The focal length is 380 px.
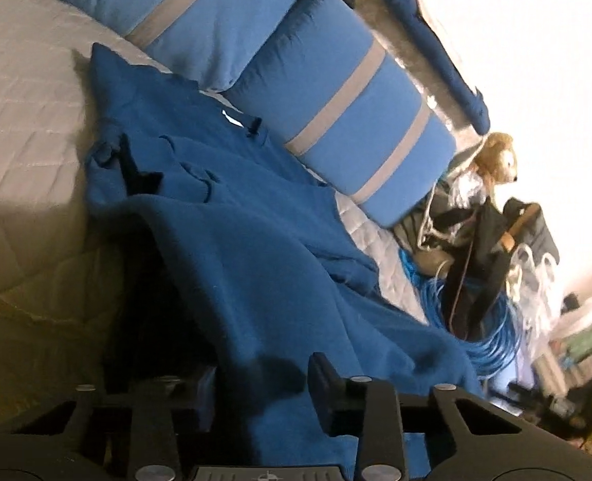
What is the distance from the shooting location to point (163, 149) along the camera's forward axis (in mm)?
340

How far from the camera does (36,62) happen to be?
12.50 inches

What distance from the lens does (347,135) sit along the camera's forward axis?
2.608 feet

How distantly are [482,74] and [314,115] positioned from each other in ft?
2.60

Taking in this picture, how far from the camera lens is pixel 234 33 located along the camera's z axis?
0.59 metres

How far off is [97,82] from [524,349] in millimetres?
1193

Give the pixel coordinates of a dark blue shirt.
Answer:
[230,219]

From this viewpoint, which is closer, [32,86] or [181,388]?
[181,388]

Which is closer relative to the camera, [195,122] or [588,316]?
[195,122]

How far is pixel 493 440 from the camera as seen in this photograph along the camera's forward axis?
6.4cm

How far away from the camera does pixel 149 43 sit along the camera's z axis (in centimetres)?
54.8

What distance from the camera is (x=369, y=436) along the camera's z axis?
72 millimetres

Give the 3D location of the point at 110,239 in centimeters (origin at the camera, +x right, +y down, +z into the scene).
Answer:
(-14.5, -0.3, 27.4)

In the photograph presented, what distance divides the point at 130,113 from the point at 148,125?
0.081 ft

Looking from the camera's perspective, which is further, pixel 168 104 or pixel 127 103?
pixel 168 104

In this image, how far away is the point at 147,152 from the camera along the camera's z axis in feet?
1.04

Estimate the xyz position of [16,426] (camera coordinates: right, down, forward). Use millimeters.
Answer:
(-63, 41, 61)

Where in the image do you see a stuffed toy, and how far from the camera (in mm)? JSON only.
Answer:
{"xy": [497, 158], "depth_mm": 1208}

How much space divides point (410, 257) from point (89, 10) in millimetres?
925
